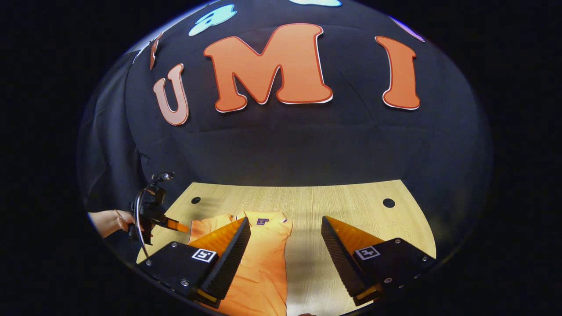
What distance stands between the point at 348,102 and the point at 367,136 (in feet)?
0.464

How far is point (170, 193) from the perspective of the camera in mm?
588

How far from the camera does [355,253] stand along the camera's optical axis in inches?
2.51

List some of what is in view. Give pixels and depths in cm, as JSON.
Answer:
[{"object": "shirt", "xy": [263, 263], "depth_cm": 27.7}, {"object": "tabletop", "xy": [196, 200], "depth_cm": 56.2}]

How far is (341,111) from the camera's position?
34.5 centimetres

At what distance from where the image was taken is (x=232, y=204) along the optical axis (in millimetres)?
535

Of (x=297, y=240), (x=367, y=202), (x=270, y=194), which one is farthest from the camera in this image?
(x=270, y=194)

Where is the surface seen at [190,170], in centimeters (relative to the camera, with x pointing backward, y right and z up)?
(-63.9, -48.4, -5.6)

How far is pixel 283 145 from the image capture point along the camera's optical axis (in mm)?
459

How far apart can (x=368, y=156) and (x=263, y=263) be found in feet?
1.657

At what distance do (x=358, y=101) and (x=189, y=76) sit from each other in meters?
0.543

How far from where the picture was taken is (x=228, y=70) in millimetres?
300

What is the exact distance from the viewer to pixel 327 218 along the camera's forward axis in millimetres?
134

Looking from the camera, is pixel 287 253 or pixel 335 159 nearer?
pixel 287 253

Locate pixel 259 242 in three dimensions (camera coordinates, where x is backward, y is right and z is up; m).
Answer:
(-0.350, -0.065, -0.268)

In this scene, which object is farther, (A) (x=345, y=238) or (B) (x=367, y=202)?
(B) (x=367, y=202)

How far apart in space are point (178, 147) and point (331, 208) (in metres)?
0.727

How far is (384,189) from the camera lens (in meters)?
0.476
